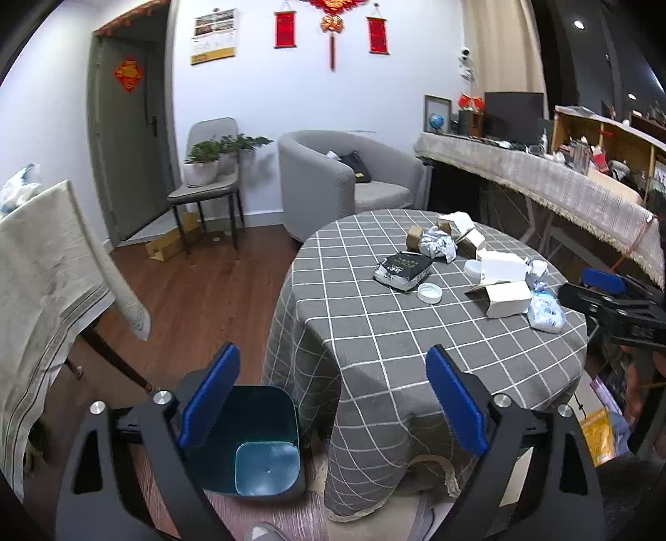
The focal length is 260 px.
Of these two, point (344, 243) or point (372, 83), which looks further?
point (372, 83)

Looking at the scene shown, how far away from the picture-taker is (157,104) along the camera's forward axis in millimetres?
1733

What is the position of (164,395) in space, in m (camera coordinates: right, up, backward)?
(-0.057, -0.041, -0.066)

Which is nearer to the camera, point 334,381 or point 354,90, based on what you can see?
point 334,381

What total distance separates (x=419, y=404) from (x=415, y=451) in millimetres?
117

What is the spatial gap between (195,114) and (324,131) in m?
0.895

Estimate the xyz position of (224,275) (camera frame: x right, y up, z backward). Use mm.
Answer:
(-564, 1, -1283)

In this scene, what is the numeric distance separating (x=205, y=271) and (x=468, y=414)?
1448mm

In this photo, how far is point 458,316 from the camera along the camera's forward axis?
10.57 inches

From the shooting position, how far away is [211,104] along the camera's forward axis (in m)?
1.281

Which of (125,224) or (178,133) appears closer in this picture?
(178,133)

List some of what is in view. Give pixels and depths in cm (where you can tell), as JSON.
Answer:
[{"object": "grey armchair", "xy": [346, 179], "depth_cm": 95.7}, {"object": "round table", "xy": [375, 333], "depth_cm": 25.2}, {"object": "beige cloth", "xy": [46, 266]}, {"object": "teal bin", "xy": [250, 450], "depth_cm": 55.5}]

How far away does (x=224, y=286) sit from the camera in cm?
119.8

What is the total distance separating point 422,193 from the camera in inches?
64.29

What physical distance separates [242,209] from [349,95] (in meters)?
1.078

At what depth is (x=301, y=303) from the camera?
29.3 cm

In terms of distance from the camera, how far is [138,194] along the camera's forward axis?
186.9cm

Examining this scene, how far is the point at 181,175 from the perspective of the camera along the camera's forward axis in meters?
1.504
